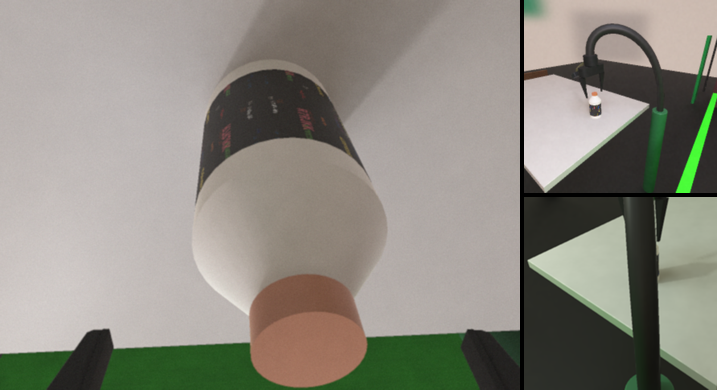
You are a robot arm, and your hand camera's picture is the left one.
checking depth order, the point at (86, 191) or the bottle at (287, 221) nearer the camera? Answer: The bottle at (287, 221)
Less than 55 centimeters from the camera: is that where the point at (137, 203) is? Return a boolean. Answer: True
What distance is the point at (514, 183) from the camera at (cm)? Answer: 26.4 centimeters
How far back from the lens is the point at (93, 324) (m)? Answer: 0.310 meters
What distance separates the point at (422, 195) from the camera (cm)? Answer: 26.6 centimeters
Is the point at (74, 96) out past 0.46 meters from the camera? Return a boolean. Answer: False
